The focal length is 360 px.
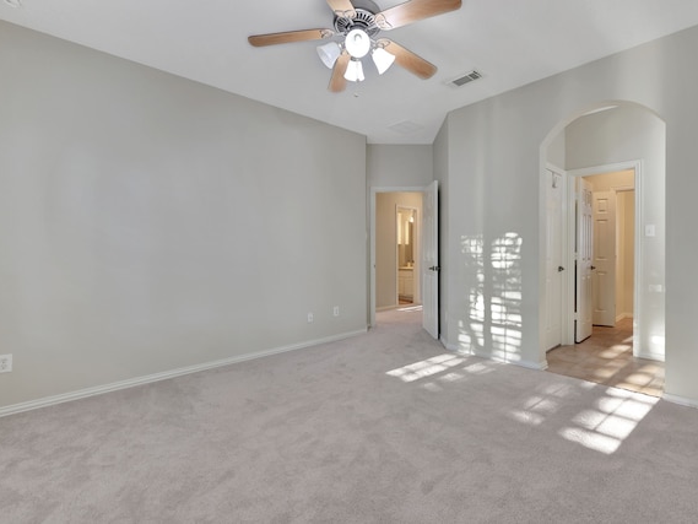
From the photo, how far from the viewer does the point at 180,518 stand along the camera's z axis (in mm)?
1556

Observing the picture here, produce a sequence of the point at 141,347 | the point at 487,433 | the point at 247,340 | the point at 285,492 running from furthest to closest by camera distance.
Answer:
the point at 247,340 → the point at 141,347 → the point at 487,433 → the point at 285,492

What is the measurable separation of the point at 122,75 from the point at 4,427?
2715 mm

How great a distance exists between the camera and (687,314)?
248 cm

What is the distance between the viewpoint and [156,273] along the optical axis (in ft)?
10.7

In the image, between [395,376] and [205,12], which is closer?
[205,12]

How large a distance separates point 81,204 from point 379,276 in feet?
16.9

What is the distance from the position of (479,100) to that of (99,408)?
4.35m

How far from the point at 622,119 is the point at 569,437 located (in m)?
3.55

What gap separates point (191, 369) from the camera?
346cm

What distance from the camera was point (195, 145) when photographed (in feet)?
11.4

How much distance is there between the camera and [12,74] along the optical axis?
8.75ft

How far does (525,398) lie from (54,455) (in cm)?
305

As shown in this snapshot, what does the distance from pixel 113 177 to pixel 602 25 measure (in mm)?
3880

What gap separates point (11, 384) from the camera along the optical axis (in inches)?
105

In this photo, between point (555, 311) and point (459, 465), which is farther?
point (555, 311)

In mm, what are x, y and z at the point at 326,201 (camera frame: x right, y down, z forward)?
(-270, -757, 4546)

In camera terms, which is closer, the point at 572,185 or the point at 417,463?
the point at 417,463

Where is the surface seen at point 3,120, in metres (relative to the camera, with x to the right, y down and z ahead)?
(-2.41, -0.99, 2.63)

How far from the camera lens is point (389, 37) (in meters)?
2.65

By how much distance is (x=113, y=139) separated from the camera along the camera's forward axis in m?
3.04

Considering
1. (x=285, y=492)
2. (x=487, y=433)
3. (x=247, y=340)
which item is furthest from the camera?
(x=247, y=340)

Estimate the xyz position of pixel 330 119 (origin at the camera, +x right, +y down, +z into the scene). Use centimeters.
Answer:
(-22, -173, 438)
